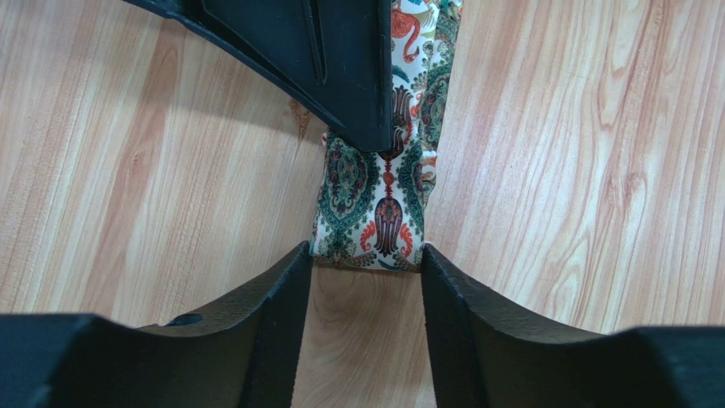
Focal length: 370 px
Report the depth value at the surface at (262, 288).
9.8 cm.

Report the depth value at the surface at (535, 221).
15.4 cm.

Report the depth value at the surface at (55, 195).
15.7 cm.

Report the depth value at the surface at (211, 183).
15.7 cm.

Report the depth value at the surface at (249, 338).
7.0 cm.

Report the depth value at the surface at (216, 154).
15.8 cm.

